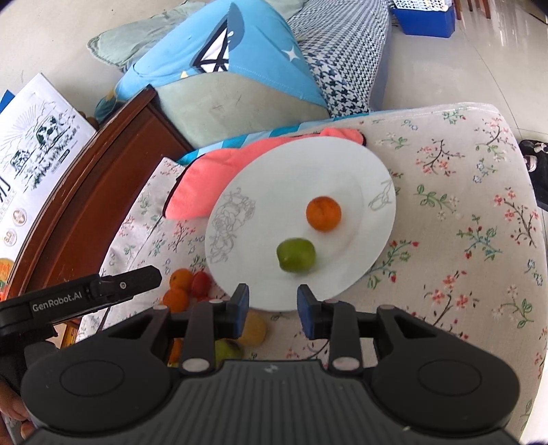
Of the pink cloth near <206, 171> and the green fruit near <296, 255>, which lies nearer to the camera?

the green fruit

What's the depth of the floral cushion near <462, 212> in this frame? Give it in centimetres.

17.8 centimetres

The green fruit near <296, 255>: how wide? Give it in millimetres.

32 millimetres

